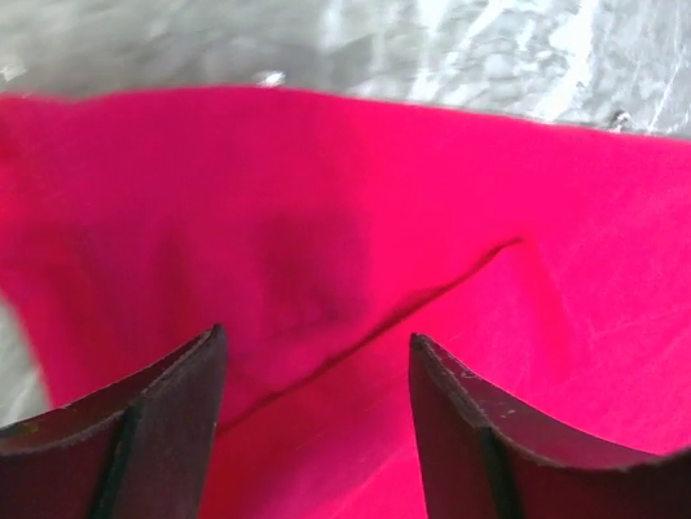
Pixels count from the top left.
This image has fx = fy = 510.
Of pixel (241,43) and pixel (673,56), the more distant from the viewpoint is pixel (673,56).
When pixel (510,491) and pixel (610,395) are compared by camera distance, the farther is pixel (610,395).
Pixel (259,193) is at a depth of 16.5 centimetres.
Pixel (674,234) is at a depth of 28.9 centimetres.
In this image, the depth of pixel (661,338) is roughly 31.1 centimetres.
Between pixel (241,43) and pixel (259,193), the distance is 4.6 centimetres.
Pixel (673,56) and pixel (610,395) sit about 18.7 centimetres from each other.
